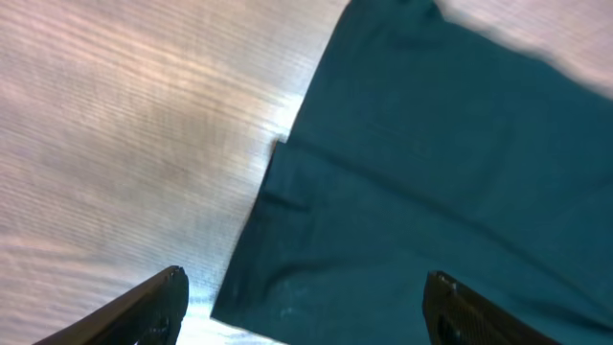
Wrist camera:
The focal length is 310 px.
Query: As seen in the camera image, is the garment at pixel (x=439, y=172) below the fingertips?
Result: no
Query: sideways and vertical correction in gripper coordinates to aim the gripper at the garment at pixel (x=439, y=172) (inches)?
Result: 4.4 right, 1.7 down
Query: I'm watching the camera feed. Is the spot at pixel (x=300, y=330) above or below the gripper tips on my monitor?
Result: below
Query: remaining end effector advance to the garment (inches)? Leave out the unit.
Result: 6.5
